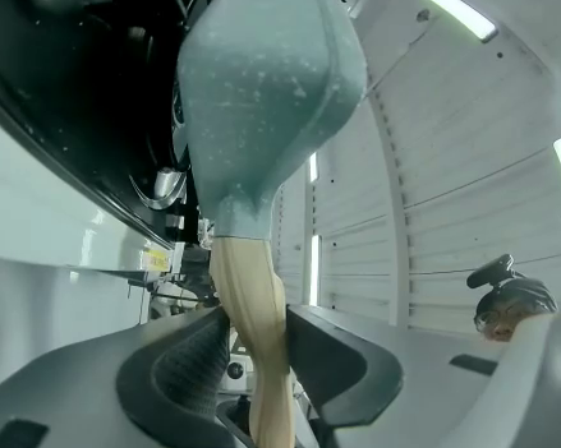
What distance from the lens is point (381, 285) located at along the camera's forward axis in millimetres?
2220

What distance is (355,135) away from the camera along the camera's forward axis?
9.575 feet

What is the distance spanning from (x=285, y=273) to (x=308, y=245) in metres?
1.064

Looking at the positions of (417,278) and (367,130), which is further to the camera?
(367,130)

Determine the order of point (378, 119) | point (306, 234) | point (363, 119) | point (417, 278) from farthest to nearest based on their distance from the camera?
point (306, 234) > point (363, 119) > point (378, 119) > point (417, 278)

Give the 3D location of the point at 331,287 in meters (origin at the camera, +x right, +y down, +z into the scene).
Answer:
(0.836, 1.035, 3.058)

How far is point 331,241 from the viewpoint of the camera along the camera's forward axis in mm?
3267

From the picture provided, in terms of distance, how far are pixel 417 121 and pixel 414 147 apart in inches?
12.68

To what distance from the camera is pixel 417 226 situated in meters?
1.895

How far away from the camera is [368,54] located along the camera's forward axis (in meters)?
2.548

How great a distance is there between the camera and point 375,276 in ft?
7.667

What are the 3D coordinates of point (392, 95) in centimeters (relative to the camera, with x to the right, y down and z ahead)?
(163.2, -176.0, 221.5)

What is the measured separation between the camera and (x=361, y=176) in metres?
2.780

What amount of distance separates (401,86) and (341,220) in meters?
2.154

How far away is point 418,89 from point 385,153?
3.077 ft

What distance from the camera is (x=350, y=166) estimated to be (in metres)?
3.011

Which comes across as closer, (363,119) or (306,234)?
(363,119)

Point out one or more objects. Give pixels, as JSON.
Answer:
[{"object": "pan", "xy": [268, 74]}, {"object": "handle", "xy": [253, 304]}]
